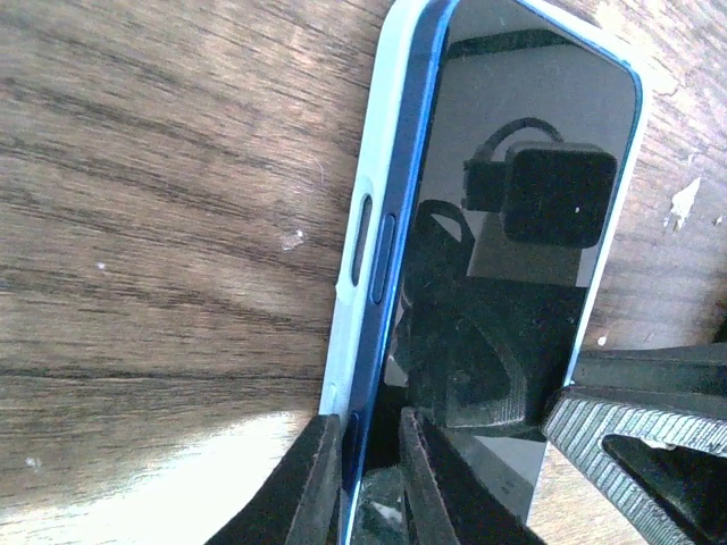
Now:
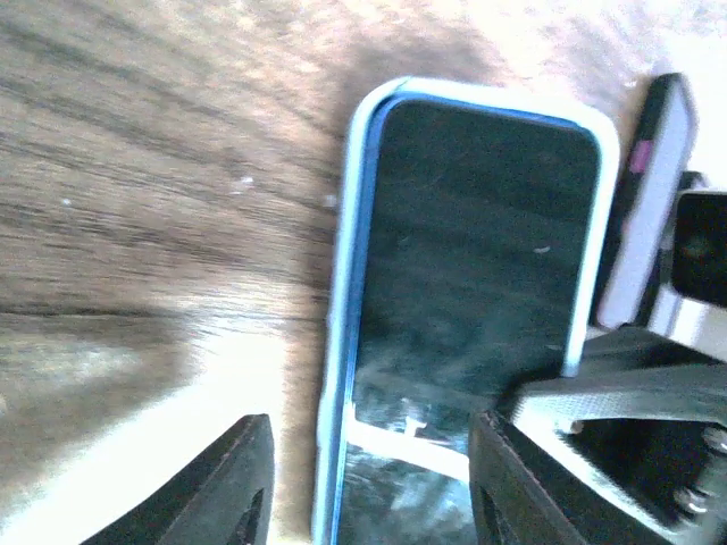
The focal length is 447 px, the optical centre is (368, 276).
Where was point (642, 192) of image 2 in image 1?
out of view
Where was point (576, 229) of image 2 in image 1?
moved
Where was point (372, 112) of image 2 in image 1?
moved
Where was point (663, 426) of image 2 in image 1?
out of view
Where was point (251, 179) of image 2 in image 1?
[302, 233]
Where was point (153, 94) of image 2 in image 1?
[195, 149]
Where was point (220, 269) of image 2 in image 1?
[266, 330]
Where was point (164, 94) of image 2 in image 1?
[206, 148]
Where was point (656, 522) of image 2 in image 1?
out of view
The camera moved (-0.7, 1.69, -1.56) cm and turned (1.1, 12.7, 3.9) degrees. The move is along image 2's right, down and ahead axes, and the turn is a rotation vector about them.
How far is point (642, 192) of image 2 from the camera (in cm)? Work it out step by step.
Match in image 1: out of view, so can't triangulate
Depth by eye ≈ 24.2 cm
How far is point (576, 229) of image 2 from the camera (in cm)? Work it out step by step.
Match in image 1: it moved, so can't triangulate
Depth by eye ≈ 12.2 cm
